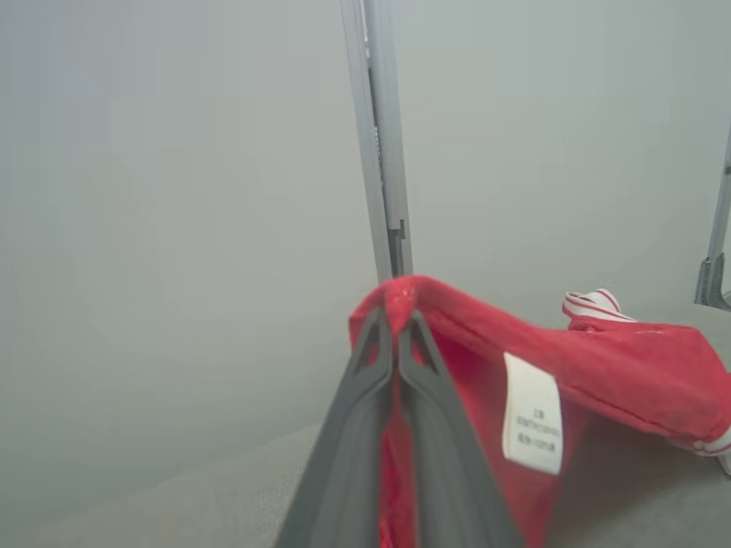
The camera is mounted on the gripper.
Prompt: Could you estimate how far the point at (132, 166) is from the camera, in cm? Answer in JSON.
Response: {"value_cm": 49.1}

Prompt: What depth would a depth sensor at the camera report for the point at (266, 78), in cm? Answer in JSON.
Response: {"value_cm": 51.6}

Prompt: Identify whichever of the point at (707, 460) and the point at (635, 190) lies farther from the camera. Answer in JSON.
Response: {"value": "point at (635, 190)"}

